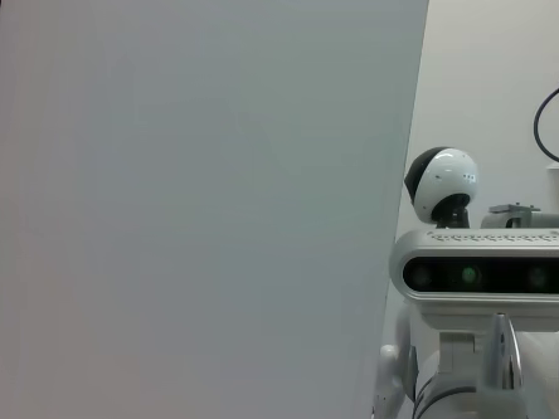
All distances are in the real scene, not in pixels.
How far from pixel (48, 418) is pixel (212, 351)? Reply in plain English. -> Straight line: 15.9 centimetres.
Okay, pixel (212, 351) versus pixel (515, 94): which one's closer to the camera? Reply in plain English. -> Pixel (212, 351), by the look of it.
What depth would a depth sensor at the camera report for pixel (66, 217)? Reply in plain English. -> About 71.1 centimetres from the camera.
Guess how far pixel (48, 418) is from the lens. Reply in plain English. -> It's about 71.3 centimetres away.
Kindly provide the distance between pixel (137, 88) and pixel (515, 94). Reply in plain English. -> Roughly 210.7 centimetres.
Estimate the camera's range to pixel (343, 327). Reply in plain English. -> Pixel (343, 327) sits about 70.5 centimetres away.
Tell me the distance between the camera and pixel (251, 365). Reply in plain English. -> I'd say 70.7 centimetres.
